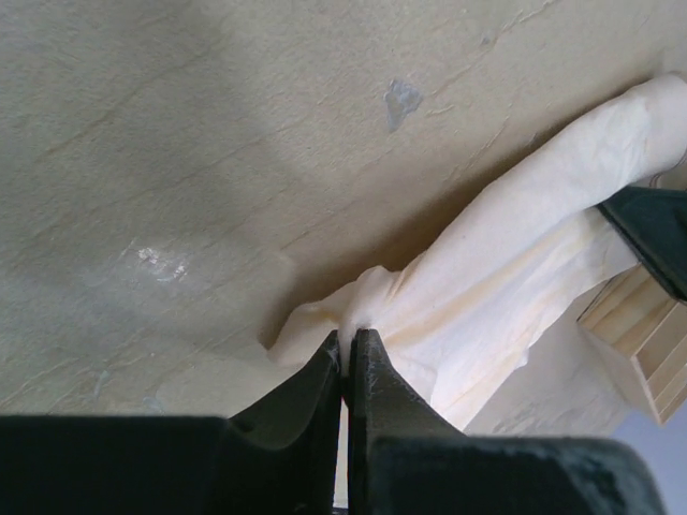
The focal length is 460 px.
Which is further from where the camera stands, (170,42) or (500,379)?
(500,379)

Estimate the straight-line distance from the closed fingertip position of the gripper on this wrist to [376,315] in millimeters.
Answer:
46

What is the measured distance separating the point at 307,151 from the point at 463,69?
0.226 ft

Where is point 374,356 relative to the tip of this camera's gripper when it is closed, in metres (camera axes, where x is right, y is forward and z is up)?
(0.003, -0.029, 0.001)

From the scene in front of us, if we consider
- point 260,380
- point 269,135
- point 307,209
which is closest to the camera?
point 269,135

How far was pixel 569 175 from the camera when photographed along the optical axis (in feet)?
0.712

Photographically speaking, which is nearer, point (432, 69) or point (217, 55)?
point (217, 55)

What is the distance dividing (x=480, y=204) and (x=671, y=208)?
117 mm

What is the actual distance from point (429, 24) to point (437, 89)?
0.023 meters

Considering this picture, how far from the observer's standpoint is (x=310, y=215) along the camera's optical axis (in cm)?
16.8

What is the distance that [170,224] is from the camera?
0.468ft

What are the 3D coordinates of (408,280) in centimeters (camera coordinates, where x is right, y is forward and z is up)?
(2.8, 19.6, -1.0)

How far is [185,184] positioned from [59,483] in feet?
0.378

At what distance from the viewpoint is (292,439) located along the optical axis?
6.6 cm

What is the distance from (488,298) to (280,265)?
0.123m

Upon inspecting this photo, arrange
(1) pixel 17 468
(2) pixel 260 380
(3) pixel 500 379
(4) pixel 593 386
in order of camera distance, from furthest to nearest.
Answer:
1. (4) pixel 593 386
2. (3) pixel 500 379
3. (2) pixel 260 380
4. (1) pixel 17 468

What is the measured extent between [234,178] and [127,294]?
0.049 meters

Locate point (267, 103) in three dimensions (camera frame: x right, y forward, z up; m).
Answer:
(-0.022, 0.139, 0.045)

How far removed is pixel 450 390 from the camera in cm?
26.9

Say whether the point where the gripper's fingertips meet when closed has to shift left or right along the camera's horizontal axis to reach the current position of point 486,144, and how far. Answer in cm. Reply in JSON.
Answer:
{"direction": "right", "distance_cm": 5.8}

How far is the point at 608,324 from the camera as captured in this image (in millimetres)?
350

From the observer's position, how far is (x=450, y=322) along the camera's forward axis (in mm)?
231

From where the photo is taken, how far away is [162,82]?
0.400 feet

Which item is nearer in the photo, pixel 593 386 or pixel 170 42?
pixel 170 42

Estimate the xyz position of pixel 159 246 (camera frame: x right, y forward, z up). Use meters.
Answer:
(-0.055, 0.144, 0.003)

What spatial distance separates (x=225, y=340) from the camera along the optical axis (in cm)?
17.8

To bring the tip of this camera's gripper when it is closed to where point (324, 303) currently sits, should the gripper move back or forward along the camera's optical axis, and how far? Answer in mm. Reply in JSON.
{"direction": "forward", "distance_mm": 38}
